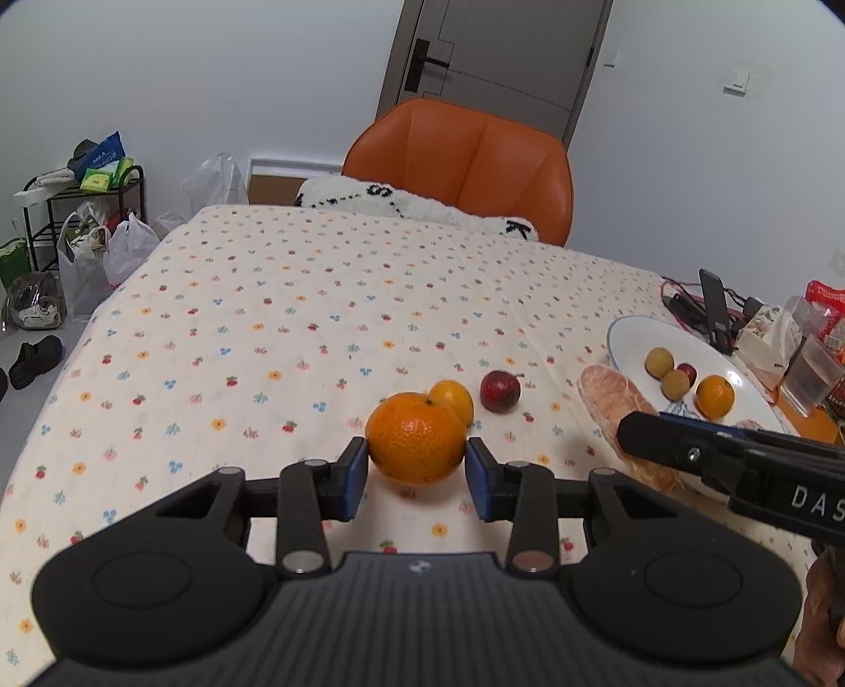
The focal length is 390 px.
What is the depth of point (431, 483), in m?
0.147
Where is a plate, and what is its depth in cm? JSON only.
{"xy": [632, 335], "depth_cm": 30.3}
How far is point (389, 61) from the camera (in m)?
1.245
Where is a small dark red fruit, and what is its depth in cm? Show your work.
Location: (500, 390)
Edges: (500, 370), (500, 412)
Size in pixels = 412 - 370 = 42 px
Real size ≈ 2.5 cm
Depth = focal length · real size / size in pixels = 390 · 2.5 / 42 = 23.2 cm
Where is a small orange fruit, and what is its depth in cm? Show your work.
Location: (459, 395)
Edges: (435, 383), (473, 413)
Size in pixels = √((473 - 435)² + (413 - 383)²) = 48 px
Real size ≈ 2.6 cm
Depth = focal length · real size / size in pixels = 390 · 2.6 / 48 = 21.1 cm
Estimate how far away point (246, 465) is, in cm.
16.7
